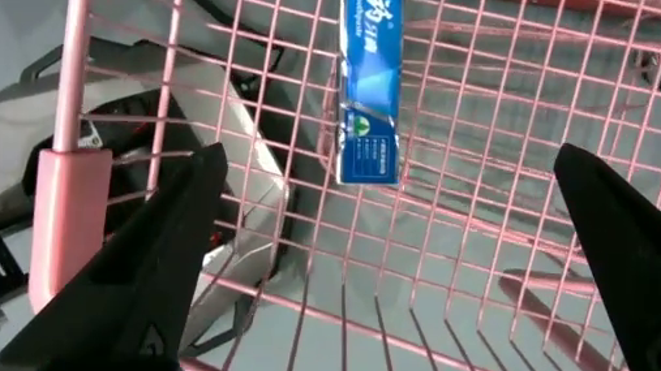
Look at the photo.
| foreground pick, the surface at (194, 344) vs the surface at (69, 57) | The surface at (69, 57). |
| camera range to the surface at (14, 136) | 72.4 cm. |
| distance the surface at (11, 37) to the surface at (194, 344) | 85.1 cm. |
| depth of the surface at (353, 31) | 23.6 cm. |
